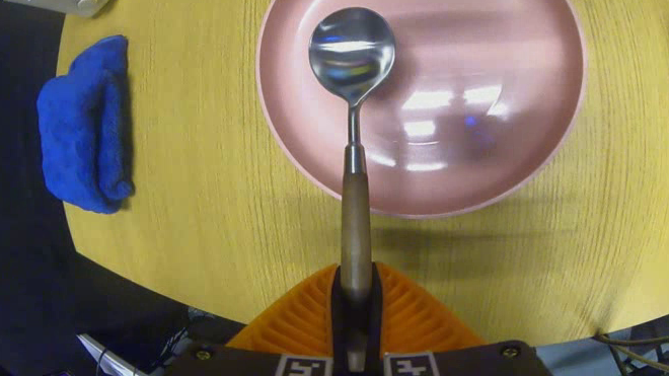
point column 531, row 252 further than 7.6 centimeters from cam Yes
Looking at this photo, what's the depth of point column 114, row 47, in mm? 248 millimeters
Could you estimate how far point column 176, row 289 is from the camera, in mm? 292 millimeters
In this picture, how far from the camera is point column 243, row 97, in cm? 22.6 centimeters
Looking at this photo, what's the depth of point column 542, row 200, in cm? 16.9 centimeters
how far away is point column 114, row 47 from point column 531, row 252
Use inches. 16.4 inches
